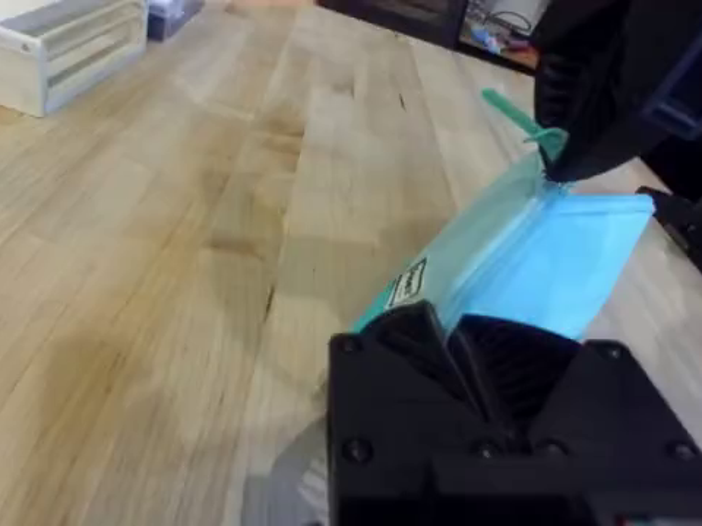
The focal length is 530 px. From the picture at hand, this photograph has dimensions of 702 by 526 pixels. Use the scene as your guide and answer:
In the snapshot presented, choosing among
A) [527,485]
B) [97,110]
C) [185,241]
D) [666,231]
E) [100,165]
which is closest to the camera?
[527,485]

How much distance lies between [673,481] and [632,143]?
0.569 ft

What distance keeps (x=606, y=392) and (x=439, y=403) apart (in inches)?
1.41

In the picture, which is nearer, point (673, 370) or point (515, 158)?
point (673, 370)

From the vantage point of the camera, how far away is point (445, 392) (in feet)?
0.39

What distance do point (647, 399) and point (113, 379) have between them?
0.20 meters

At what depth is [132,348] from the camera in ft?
0.78

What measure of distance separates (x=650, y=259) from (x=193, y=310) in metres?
0.42

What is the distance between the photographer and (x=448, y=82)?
2.494ft

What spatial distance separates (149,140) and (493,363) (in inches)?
12.90

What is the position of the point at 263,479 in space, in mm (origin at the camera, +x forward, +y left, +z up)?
(209, 35, -86)

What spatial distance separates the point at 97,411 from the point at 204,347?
2.23 inches

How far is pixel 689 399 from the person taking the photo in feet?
1.13

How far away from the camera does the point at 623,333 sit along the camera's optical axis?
381mm

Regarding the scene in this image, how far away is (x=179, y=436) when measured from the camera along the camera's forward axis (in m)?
0.21

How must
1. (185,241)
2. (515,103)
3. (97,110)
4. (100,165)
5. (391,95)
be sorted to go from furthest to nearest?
(515,103)
(391,95)
(97,110)
(100,165)
(185,241)

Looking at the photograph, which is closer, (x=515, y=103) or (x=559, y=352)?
(x=559, y=352)

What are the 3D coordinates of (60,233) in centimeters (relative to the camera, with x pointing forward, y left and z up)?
(28.1, 15.8, 1.6)

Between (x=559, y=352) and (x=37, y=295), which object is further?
(x=37, y=295)

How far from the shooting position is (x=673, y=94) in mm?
208

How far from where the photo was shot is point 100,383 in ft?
0.72

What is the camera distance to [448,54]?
89.4cm

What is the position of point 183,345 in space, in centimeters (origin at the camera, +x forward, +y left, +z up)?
(24.8, 8.0, -3.9)
